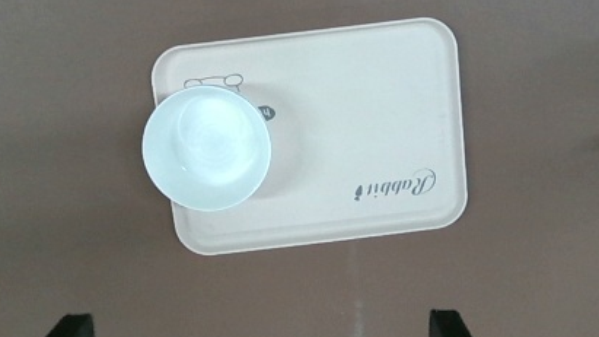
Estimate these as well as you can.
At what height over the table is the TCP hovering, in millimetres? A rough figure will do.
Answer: 419 millimeters
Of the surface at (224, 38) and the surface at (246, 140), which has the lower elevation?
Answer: The surface at (224, 38)
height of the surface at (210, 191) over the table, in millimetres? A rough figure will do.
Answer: 27 millimeters
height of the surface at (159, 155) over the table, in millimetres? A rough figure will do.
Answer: 42 millimeters
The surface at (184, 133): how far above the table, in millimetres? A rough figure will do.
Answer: 17 millimeters
